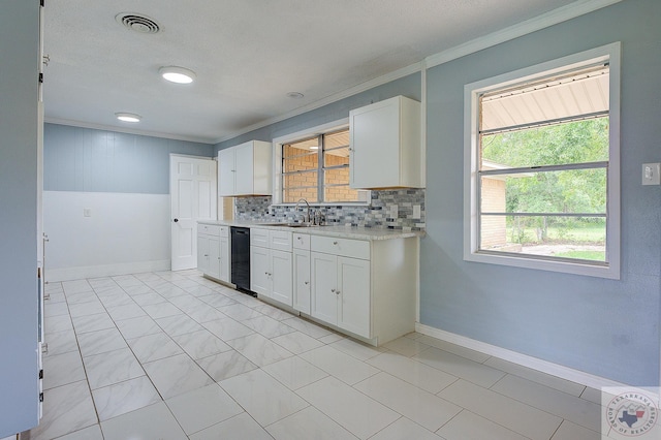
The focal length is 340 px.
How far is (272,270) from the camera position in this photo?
373 centimetres

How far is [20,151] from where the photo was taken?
1544 millimetres

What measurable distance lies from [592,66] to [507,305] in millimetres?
1681

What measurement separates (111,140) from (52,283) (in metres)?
2.33

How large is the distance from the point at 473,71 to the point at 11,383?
340cm

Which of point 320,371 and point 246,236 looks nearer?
point 320,371

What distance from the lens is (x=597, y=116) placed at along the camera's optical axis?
2111 mm

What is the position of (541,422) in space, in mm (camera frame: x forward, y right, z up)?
(1738, 1096, -1053)

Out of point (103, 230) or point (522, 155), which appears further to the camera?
point (103, 230)

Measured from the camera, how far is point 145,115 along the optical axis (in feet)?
15.5

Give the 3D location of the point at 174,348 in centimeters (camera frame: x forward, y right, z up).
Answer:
(265, -124, -102)

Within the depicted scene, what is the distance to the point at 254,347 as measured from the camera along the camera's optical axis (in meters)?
2.68

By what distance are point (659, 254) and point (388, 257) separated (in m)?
1.64

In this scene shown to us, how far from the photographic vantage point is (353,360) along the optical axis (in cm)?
246

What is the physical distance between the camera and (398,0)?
2.12 m

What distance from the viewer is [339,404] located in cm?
191

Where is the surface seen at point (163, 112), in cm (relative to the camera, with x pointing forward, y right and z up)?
(460, -229, 148)

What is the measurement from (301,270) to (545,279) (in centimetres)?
204

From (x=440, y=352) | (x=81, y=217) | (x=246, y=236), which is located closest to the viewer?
(x=440, y=352)

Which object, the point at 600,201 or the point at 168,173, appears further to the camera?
the point at 168,173

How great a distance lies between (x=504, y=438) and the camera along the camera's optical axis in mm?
1618

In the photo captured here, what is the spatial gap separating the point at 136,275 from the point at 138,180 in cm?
160

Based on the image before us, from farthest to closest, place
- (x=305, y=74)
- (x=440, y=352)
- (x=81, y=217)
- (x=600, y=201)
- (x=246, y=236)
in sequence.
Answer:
(x=81, y=217)
(x=246, y=236)
(x=305, y=74)
(x=440, y=352)
(x=600, y=201)
